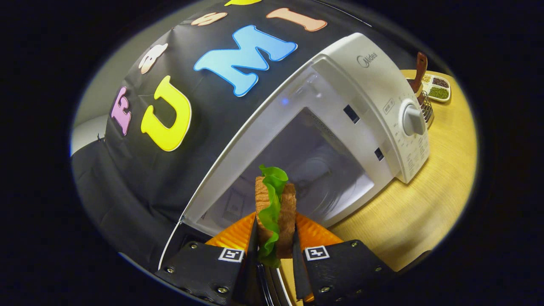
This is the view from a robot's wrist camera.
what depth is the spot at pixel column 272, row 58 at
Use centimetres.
36.4 centimetres

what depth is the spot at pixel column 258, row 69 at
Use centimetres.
38.2 centimetres

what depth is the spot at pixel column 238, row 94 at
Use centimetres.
41.1 centimetres

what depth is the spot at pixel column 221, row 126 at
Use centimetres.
44.7 centimetres

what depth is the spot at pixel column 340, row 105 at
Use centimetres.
11.1 centimetres

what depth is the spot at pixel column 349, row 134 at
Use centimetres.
12.8 centimetres

